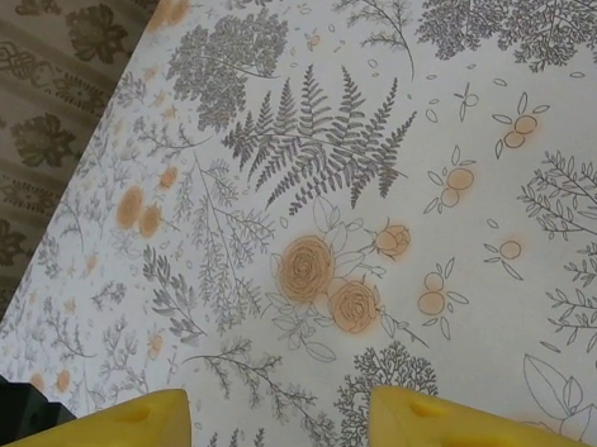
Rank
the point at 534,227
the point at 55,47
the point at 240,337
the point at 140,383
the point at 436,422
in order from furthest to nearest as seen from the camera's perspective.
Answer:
the point at 55,47, the point at 140,383, the point at 240,337, the point at 534,227, the point at 436,422

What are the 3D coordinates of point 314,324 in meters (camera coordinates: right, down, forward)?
(0.009, 0.055, 0.272)

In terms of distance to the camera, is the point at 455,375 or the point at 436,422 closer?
the point at 436,422

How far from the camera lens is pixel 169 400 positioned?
0.271ft

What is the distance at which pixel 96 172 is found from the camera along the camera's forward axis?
1.626 ft

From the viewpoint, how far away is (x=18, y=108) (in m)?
0.54

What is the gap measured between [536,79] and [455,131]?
4.2 cm

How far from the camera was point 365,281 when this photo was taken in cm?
25.9

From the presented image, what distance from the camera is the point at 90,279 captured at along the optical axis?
44.4cm

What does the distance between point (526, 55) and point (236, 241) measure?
0.654 ft

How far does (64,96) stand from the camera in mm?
568

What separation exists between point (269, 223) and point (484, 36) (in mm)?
161

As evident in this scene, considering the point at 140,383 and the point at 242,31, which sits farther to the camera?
the point at 242,31

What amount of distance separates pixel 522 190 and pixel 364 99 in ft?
0.37

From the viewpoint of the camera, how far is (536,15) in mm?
242

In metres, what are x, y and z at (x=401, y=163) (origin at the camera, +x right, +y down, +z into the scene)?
(0.054, -0.032, 0.266)

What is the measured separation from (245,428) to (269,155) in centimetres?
17.3

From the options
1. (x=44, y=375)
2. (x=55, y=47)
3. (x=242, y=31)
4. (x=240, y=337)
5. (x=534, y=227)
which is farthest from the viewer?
(x=55, y=47)

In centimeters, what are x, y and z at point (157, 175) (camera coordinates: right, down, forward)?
(-12.1, -4.1, 42.0)

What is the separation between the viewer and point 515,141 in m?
0.23

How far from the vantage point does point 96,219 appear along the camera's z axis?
467mm

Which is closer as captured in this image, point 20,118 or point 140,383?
point 140,383

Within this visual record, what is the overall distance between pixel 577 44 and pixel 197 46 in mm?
314
